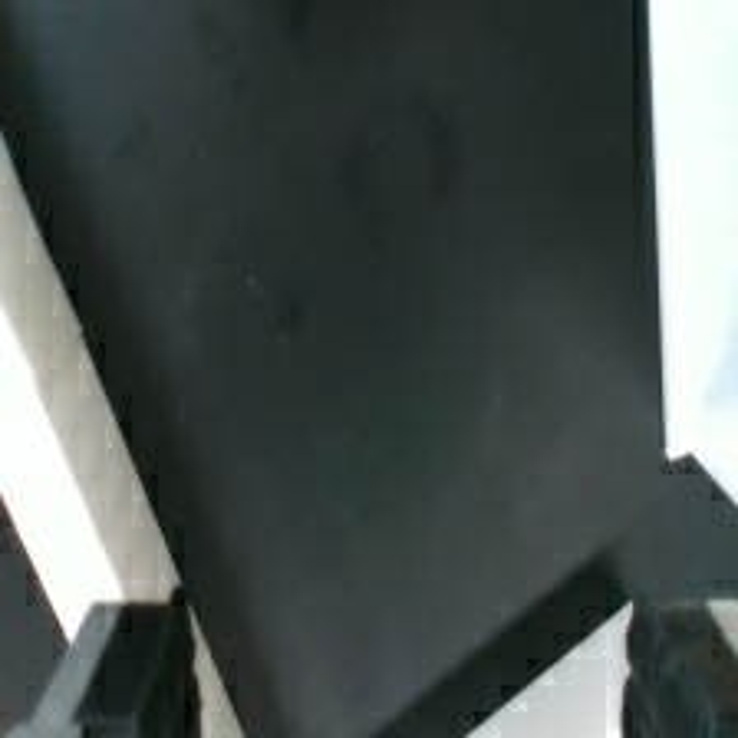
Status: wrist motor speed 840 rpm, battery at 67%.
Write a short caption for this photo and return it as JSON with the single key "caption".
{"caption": "A dark, smudged surface with white edges around it"}

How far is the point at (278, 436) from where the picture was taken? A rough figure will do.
roughly 7 inches

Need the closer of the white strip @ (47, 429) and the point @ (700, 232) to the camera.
the white strip

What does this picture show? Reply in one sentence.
A blurry close-up shows a dark, faintly marked flat surface with white pieces along its left, right and lower edges, and dark gripper fingers at the two bottom corners.

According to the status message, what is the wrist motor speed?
The wrist motor speed is 840 rpm.

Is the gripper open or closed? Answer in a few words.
It looks open.

